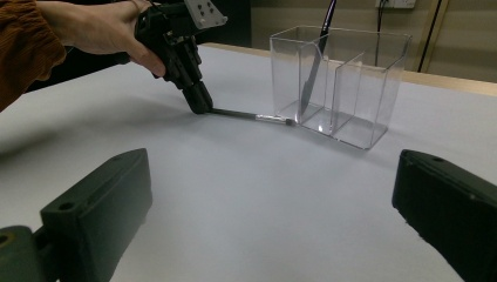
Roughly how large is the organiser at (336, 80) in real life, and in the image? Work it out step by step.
True size ≈ 13.1 cm
Opposite edges: (272, 81), (397, 92)
Apparent size = √((397 - 272)² + (92 - 81)²) = 125 px
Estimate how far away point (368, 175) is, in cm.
23.2
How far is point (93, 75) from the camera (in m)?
0.55
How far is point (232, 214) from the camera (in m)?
0.21
